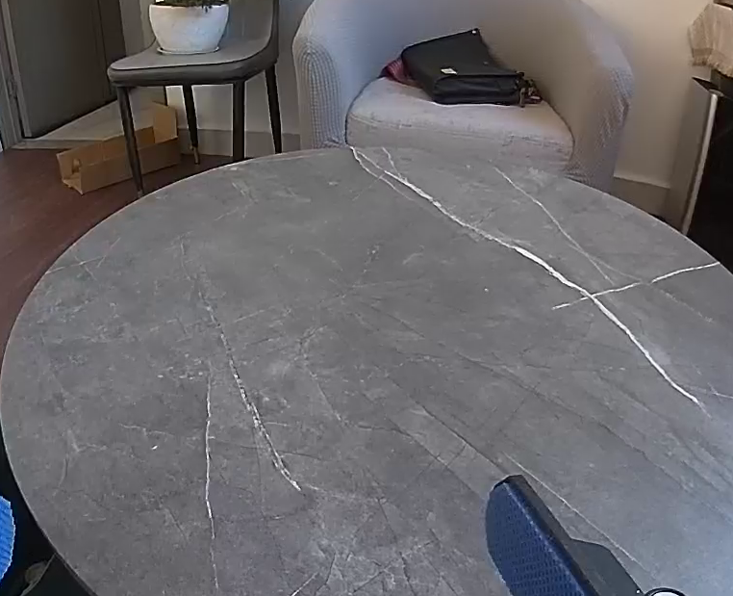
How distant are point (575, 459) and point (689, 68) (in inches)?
67.96

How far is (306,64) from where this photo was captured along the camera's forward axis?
1118 mm

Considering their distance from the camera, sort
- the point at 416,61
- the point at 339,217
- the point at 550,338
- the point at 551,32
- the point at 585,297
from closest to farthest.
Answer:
the point at 550,338 → the point at 585,297 → the point at 339,217 → the point at 551,32 → the point at 416,61

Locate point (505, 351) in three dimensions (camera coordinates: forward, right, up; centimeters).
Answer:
(30.0, 7.3, -2.7)

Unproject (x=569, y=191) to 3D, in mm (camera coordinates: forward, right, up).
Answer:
(490, 180, 92)

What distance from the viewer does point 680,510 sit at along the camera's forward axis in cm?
21.5

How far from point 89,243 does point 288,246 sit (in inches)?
5.54

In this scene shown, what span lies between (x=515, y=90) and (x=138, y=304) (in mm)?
1194

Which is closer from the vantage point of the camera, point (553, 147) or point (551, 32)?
point (553, 147)

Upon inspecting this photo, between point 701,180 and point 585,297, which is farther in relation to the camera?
point 701,180

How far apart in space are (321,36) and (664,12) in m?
1.086

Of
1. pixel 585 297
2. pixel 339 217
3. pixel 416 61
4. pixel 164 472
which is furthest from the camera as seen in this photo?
pixel 416 61

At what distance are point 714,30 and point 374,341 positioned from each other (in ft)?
5.354

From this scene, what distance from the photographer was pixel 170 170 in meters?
1.858

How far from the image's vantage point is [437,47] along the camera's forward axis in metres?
1.454

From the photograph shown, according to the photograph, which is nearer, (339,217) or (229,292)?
(229,292)

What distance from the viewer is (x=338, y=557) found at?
0.643 ft

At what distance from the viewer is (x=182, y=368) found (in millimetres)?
275

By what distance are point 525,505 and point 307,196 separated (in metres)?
0.374

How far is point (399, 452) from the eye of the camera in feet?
0.788

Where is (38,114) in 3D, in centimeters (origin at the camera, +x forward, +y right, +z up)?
(225.6, -142.7, 84.8)

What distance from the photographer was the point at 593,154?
112.9 centimetres

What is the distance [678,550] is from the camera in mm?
198
